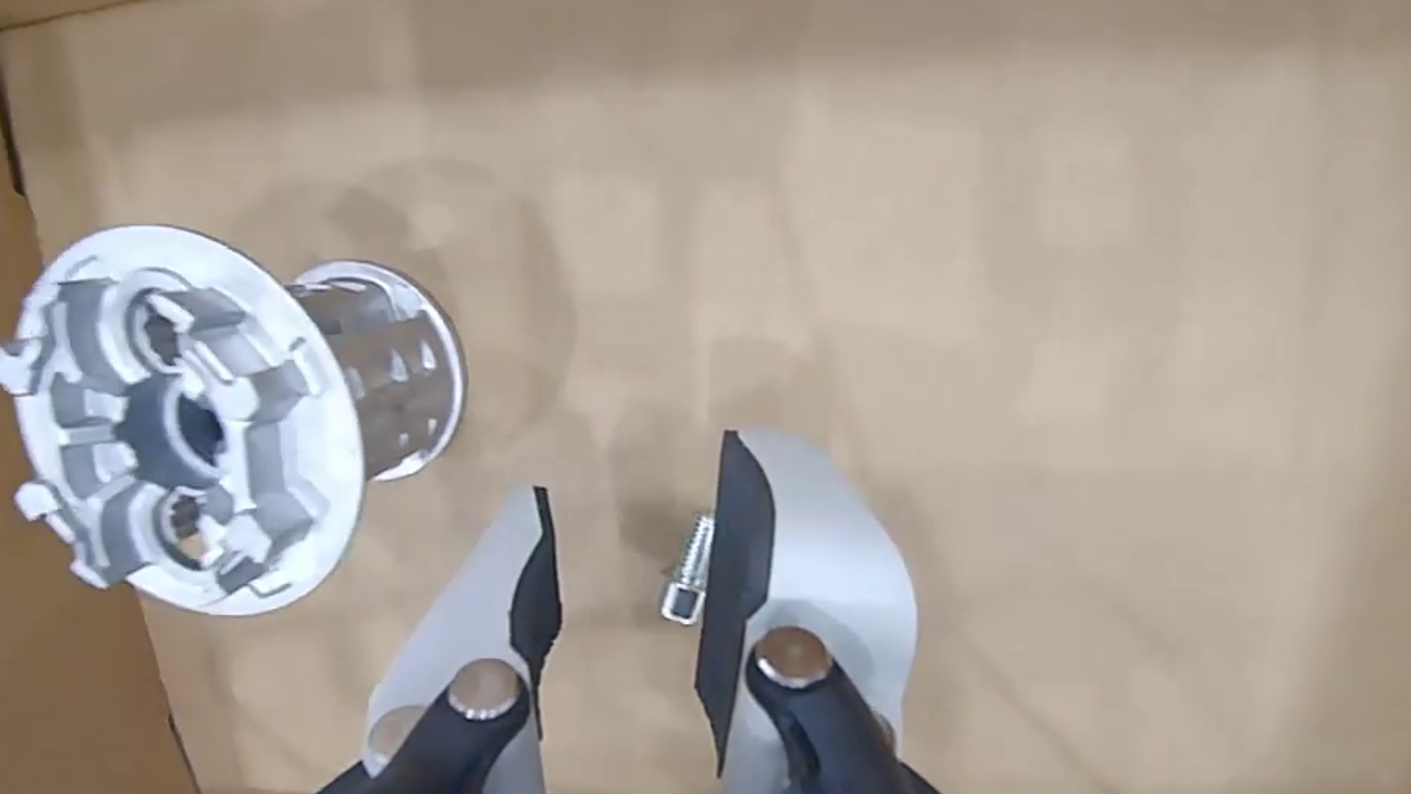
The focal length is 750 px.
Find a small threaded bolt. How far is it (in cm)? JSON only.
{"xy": [683, 598], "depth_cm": 15.9}
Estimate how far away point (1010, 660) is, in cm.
15.7
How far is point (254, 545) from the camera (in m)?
0.11
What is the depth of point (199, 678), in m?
0.20
